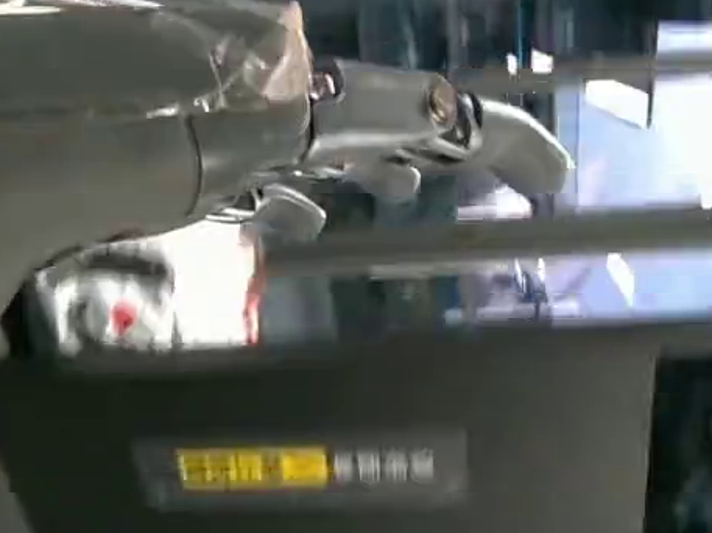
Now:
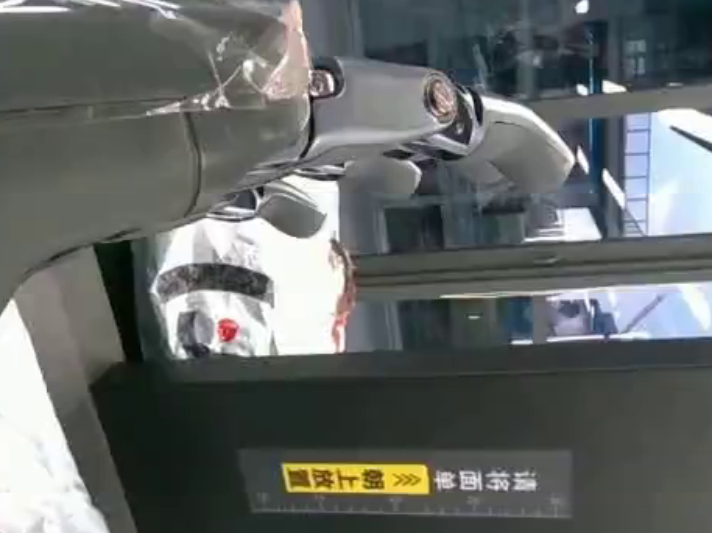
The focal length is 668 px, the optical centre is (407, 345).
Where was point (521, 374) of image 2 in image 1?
[414, 358]
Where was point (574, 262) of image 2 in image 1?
[503, 238]
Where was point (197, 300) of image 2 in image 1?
[88, 291]
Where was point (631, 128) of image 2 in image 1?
[560, 103]
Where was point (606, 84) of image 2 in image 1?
[535, 57]
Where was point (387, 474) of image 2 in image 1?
[285, 459]
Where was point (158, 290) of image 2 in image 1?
[47, 282]
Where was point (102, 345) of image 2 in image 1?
out of view
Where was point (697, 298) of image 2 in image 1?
[621, 271]
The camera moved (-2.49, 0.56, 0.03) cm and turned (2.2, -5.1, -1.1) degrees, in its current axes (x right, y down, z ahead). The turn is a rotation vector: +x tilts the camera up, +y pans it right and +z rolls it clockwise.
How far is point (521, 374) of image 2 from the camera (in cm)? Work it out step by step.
In image 1: (414, 358)
Lens distortion: small
Without the rotation = (414, 358) rotated by (-2.2, 5.1, 1.1) degrees = (473, 385)
Shift in x = 473 - 521 = -48 px
Pixels from centre = 473 - 407 = 66 px
Depth = (focal length · move right - pixels from centre · move ahead) / shift = (668 · (-2.49) - 66 · 0.03) / (-48) = (-1663.32 - 1.98) / (-48) = -1665.3 / (-48) = 34.7 cm
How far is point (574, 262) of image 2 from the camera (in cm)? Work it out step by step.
In image 1: (503, 238)
Lens distortion: small
Without the rotation = (503, 238) rotated by (-2.2, 5.1, 1.1) degrees = (566, 265)
Shift in x = 566 - 574 = -8 px, too small to triangulate
Estimated depth ≈ 185.2 cm
